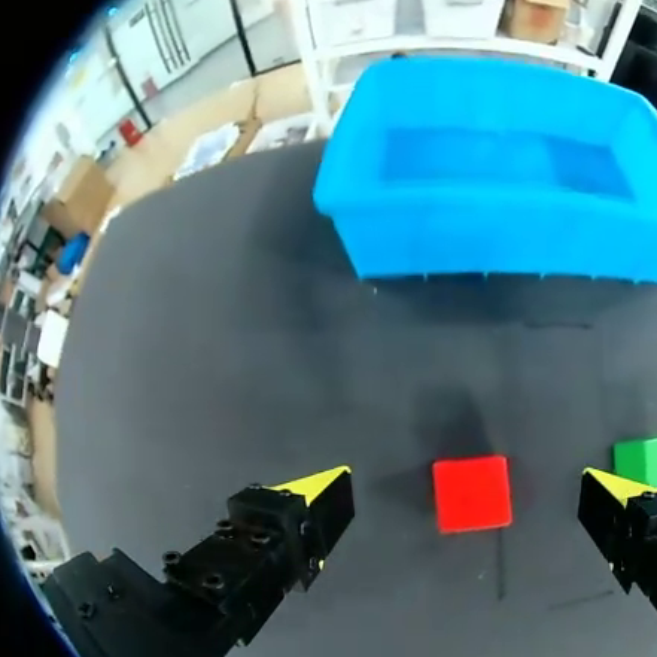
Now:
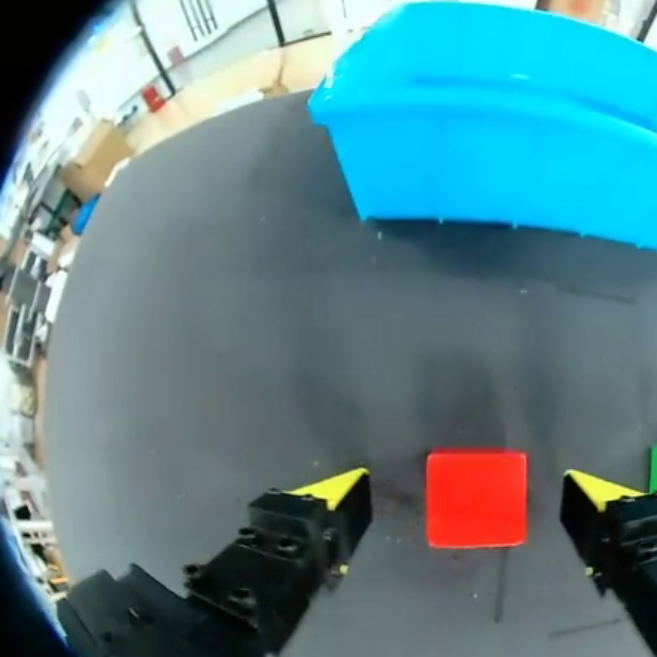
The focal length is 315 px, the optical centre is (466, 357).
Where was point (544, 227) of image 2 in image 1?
[510, 272]
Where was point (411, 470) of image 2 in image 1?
[420, 478]
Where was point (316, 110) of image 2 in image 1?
[320, 204]
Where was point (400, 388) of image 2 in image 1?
[405, 415]
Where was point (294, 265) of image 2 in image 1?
[306, 321]
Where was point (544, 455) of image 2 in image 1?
[521, 456]
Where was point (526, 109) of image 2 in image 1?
[485, 192]
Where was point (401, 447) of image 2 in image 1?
[411, 462]
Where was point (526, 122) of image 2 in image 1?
[486, 202]
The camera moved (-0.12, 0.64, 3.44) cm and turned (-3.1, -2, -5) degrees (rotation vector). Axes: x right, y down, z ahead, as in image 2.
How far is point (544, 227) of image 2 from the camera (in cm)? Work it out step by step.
In image 1: (510, 272)
Lens distortion: too large to triangulate
Depth ≈ 13.9 cm
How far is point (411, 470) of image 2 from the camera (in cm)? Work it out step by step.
In image 1: (420, 478)
Lens distortion: too large to triangulate
Depth ≈ 11.2 cm
